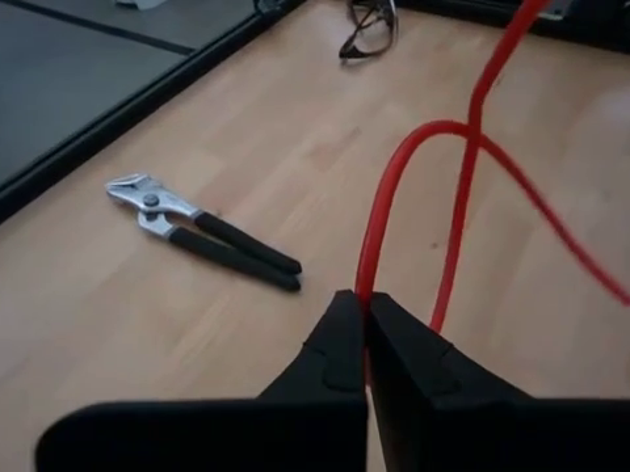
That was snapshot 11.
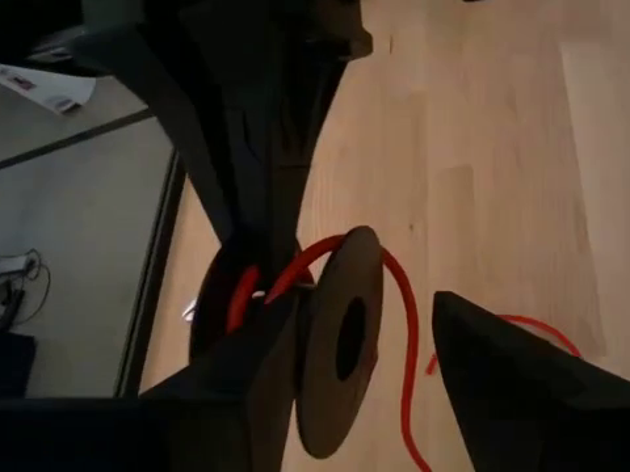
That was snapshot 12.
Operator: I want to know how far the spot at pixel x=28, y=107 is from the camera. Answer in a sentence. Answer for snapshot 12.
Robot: The camera sees the spot at pixel x=28, y=107 at a depth of 2.905 m.
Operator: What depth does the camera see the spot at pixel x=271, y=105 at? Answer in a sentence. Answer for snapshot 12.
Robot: In camera coordinates, the spot at pixel x=271, y=105 has a depth of 0.103 m.
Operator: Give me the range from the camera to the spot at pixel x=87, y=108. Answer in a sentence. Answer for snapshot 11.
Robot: The image puts the spot at pixel x=87, y=108 at a depth of 1.853 m.
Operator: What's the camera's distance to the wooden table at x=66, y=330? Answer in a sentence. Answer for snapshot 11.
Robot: From the lens, the wooden table at x=66, y=330 is about 0.294 m away.
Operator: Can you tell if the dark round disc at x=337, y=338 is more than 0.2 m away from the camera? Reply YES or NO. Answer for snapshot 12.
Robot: NO
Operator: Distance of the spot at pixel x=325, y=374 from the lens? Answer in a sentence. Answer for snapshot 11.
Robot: Along the camera's viewing axis, the spot at pixel x=325, y=374 is 0.065 m out.
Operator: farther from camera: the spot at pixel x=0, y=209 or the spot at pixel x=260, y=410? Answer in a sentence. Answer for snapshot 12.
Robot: Between the spot at pixel x=0, y=209 and the spot at pixel x=260, y=410, the object deeper in the scene is the spot at pixel x=0, y=209.
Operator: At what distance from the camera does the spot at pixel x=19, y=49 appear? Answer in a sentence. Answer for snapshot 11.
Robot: The camera is separated from the spot at pixel x=19, y=49 by 2.235 m.
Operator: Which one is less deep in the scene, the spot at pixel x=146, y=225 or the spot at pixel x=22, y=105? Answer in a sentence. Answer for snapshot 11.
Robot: Checking the spot at pixel x=146, y=225 against the spot at pixel x=22, y=105, the one with less depth is the spot at pixel x=146, y=225.
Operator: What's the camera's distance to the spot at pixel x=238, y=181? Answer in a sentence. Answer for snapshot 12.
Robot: The camera is separated from the spot at pixel x=238, y=181 by 0.114 m.
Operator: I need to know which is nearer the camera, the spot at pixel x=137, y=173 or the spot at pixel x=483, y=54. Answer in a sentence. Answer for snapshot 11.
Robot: In the depth comparison of the spot at pixel x=137, y=173 and the spot at pixel x=483, y=54, the closer one is the spot at pixel x=137, y=173.
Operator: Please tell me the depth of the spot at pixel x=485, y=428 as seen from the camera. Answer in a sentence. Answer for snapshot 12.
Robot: The spot at pixel x=485, y=428 appears at a camera distance of 0.079 m.
